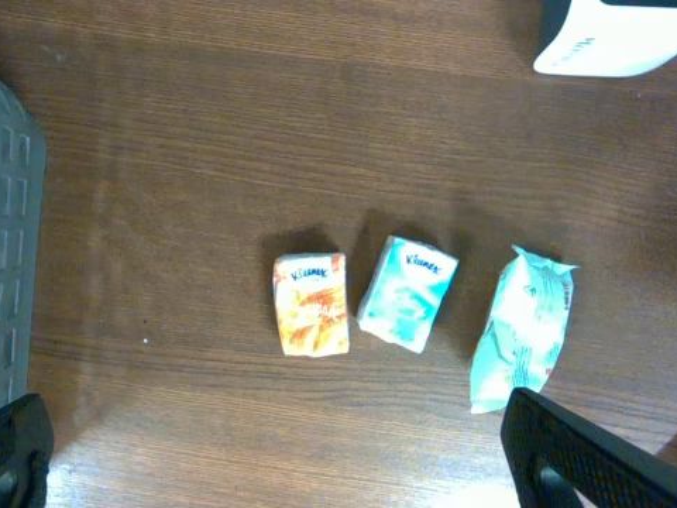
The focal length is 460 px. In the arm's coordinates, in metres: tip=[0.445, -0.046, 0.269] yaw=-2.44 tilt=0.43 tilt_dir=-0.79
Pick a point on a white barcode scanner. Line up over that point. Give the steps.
White barcode scanner: at (607, 37)
Spot straight below the gripper: (291, 292)
Error right in the image ≈ 0.210 m
Error up in the image ≈ 0.176 m
Image right, in the arm's axes = (cos(yaw), sin(yaw)) = (cos(-2.44), sin(-2.44)) = (-0.764, -0.645)
Image up, in the arm's axes = (-sin(yaw), cos(yaw)) = (0.645, -0.764)
Move = error right · image right + error up · image up = 0.210 · (-0.764, -0.645) + 0.176 · (0.645, -0.764) = (-0.047, -0.270) m
New position = tip + move = (0.445, -0.046) + (-0.047, -0.270) = (0.398, -0.316) m
Distance to move = √((-0.047)² + (-0.270)²) = 0.274 m
Lined up before moving (within 0.02 m)? 0.274 ≥ 0.02, so no
